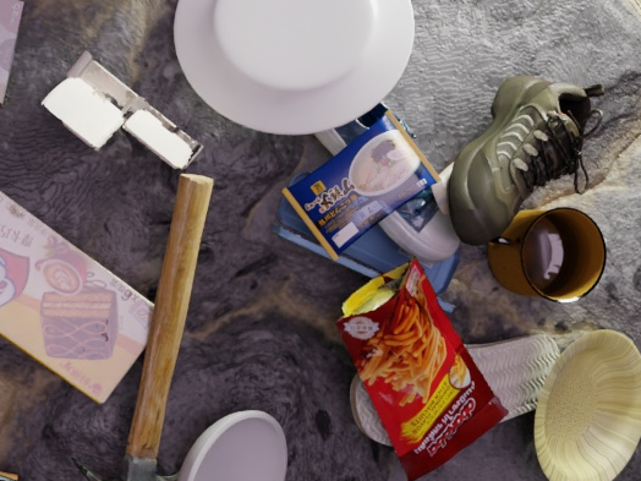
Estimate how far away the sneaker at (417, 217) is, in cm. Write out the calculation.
Edge pixels: (355, 120), (454, 256)
Real size across the view ~ 17.5 cm
Apparent size = sqrt((454 - 355)**2 + (256 - 120)**2) = 168 px
Focal length ~ 1120 px
Depth = focal length * real size / apparent size = 1120 * 17.5 / 168 = 116.7 cm
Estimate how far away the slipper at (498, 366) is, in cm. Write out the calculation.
Edge pixels: (349, 388), (569, 339)
Real size across the view ~ 24.4 cm
Apparent size = sqrt((569 - 349)**2 + (388 - 339)**2) = 225 px
Depth = focal length * real size / apparent size = 1120 * 24.4 / 225 = 121.5 cm
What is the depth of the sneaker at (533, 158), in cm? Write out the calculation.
Edge pixels: (502, 82), (501, 235)
Real size across the view ~ 15.7 cm
Apparent size = sqrt((502 - 501)**2 + (235 - 82)**2) = 153 px
Depth = focal length * real size / apparent size = 1120 * 15.7 / 153 = 114.9 cm
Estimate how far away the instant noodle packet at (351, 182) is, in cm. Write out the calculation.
Edge pixels: (301, 219), (412, 136)
Real size across the view ~ 13.8 cm
Apparent size = sqrt((412 - 301)**2 + (219 - 136)**2) = 139 px
Depth = focal length * real size / apparent size = 1120 * 13.8 / 139 = 111.2 cm
